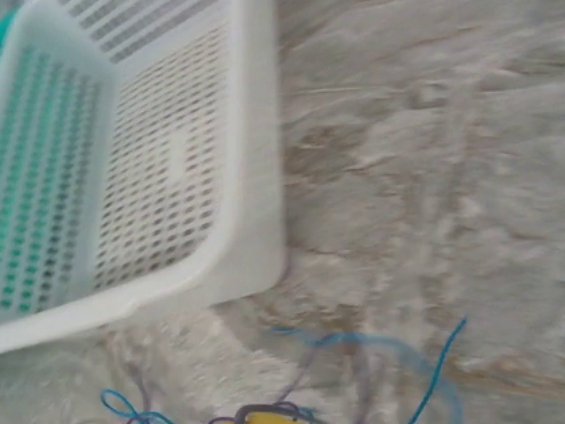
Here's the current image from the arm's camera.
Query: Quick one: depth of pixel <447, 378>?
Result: 9.8 inches.
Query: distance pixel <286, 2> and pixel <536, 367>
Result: 13.3 inches.
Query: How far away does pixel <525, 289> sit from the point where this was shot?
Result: 9.8 inches.
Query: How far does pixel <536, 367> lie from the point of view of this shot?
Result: 9.1 inches.
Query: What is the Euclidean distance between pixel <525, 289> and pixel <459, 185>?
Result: 2.6 inches.
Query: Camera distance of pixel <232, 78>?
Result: 10.3 inches.
